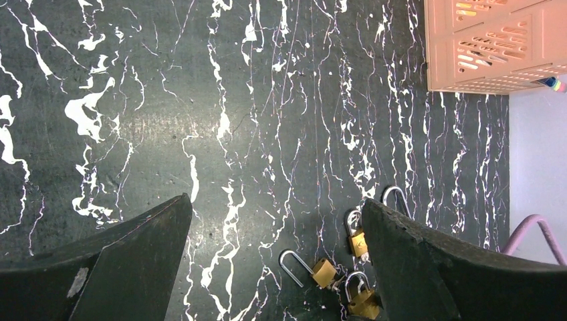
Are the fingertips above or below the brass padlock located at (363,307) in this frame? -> Above
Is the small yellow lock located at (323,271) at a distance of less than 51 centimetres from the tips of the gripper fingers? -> Yep
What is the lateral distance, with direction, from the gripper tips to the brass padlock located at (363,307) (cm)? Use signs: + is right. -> 12.6
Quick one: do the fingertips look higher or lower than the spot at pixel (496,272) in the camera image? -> Higher
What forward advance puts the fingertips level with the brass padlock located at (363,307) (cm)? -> 2.4
